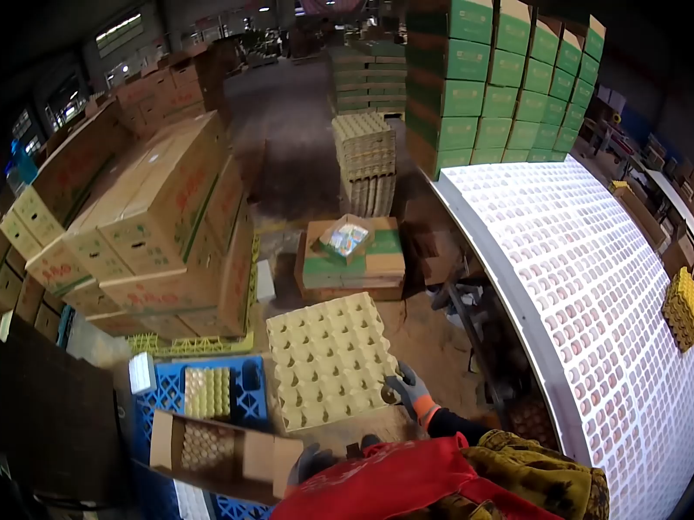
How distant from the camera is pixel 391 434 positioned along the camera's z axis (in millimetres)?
1193

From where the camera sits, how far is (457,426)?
127.4cm

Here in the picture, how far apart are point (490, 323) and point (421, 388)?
1280 mm

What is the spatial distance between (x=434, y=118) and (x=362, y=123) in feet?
2.035

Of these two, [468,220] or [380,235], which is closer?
[468,220]

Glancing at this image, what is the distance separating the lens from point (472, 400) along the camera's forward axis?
4.235 feet

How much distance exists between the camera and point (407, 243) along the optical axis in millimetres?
1668

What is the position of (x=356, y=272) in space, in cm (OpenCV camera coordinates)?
(4.7, 6.0, 134.0)

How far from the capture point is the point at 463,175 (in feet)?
3.614

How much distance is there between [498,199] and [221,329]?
5.232 feet

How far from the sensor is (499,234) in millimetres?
888

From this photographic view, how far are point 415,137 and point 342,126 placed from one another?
0.485m

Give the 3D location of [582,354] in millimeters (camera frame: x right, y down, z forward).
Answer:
(760, 297, 566)

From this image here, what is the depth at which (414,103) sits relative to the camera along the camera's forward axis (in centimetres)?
102.4

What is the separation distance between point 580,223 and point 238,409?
6.644ft

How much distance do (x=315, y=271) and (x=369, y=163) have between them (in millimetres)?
705

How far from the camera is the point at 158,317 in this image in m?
1.242

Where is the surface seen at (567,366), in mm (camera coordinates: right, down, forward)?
(661, 313, 546)

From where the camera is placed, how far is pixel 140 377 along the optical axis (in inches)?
48.48
